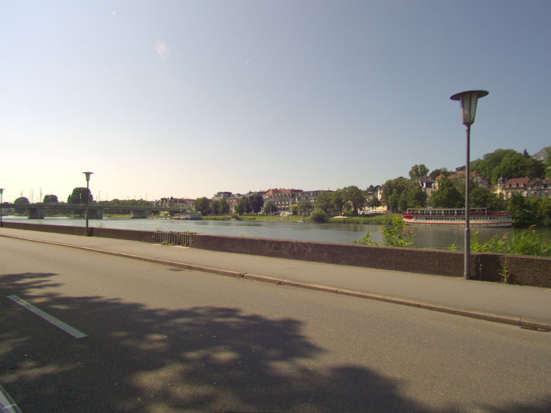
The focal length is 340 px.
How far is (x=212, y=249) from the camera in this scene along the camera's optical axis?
538 inches

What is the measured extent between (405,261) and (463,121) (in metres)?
3.52

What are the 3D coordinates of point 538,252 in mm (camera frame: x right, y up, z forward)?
(6482, -1115, 8943)

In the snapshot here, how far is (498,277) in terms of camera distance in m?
7.79

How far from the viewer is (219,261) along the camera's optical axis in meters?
10.9

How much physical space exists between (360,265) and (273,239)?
3427mm

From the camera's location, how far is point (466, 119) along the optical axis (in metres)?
8.10

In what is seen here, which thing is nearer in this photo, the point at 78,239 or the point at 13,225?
the point at 78,239

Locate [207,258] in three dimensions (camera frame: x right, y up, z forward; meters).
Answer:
(-2.33, -1.71, 11.56)

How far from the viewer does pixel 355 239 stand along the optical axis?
1136 cm

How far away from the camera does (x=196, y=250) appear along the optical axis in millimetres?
14065

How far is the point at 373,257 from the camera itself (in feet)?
31.3

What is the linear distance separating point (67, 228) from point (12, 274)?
55.9 feet

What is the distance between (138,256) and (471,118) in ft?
34.7

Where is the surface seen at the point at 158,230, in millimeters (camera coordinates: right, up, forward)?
(-6053, -1225, 17472)

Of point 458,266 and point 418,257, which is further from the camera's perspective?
point 418,257

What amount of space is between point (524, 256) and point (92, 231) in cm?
2120

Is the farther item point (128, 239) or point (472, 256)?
point (128, 239)

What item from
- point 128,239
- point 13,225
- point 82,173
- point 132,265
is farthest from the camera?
point 13,225

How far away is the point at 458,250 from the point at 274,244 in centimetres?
549

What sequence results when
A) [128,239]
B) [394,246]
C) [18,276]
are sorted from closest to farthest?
[18,276], [394,246], [128,239]

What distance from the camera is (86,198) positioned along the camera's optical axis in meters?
21.0

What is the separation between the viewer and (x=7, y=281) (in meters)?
7.16
